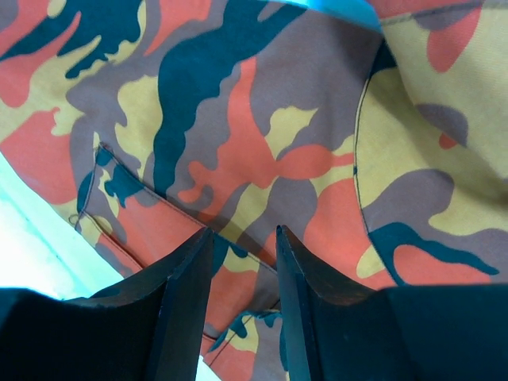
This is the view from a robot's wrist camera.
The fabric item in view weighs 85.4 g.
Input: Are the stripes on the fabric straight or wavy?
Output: No stripes; it has camouflage patches
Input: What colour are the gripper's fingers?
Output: Black
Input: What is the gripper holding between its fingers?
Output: The gripper's fingers are apart and it doesn't appear to be holding anything.
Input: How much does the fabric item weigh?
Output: The fabric item weighs 85.4 g.
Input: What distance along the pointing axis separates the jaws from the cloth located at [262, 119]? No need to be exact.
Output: Around 81 millimeters.
